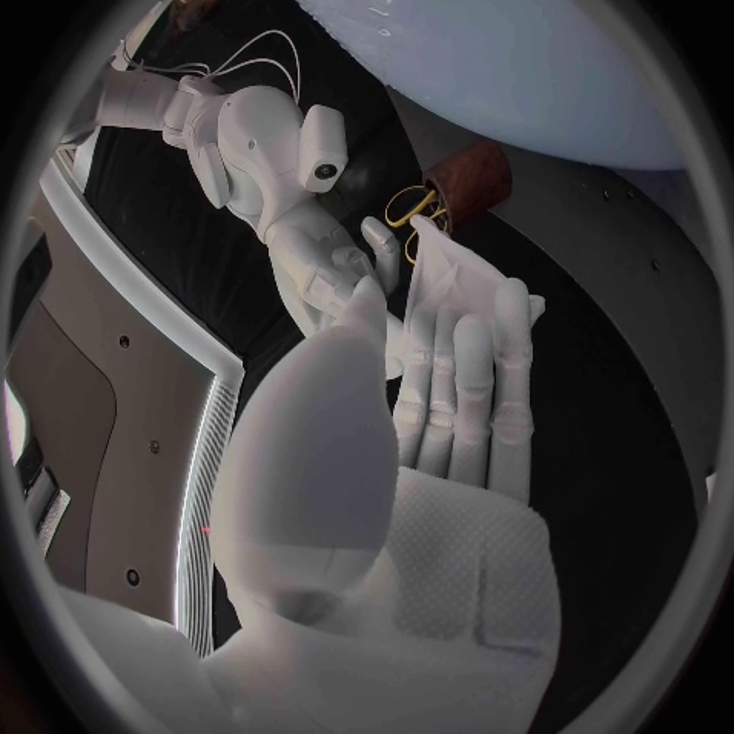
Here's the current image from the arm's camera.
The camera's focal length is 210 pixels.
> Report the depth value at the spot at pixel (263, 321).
Around 1.3 meters.
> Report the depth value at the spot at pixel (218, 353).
Around 1.3 meters.
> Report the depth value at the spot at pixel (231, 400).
Around 1.3 meters.
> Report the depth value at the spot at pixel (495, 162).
Around 0.2 meters.
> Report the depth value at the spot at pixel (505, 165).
Around 0.2 meters.
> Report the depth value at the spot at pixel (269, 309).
Around 1.3 meters.
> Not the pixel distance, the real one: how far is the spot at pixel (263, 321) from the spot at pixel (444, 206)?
I get 1.3 meters.
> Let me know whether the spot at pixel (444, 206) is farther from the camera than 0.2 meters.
Yes.
